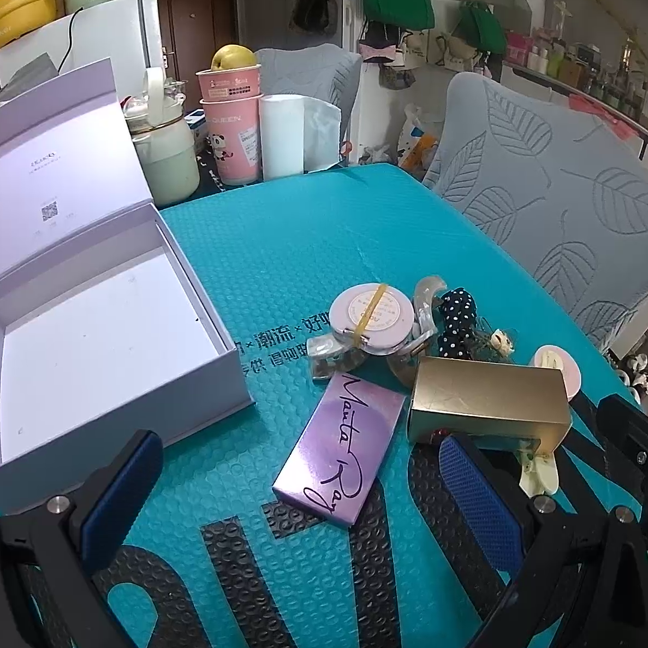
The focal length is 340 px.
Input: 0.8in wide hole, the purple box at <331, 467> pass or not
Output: No.
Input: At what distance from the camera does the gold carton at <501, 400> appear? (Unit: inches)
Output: 6.4in.
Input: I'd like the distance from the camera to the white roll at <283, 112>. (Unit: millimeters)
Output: 363mm.
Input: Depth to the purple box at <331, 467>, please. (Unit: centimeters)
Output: 17.7cm.
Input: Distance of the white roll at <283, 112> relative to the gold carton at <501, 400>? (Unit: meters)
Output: 0.404m.
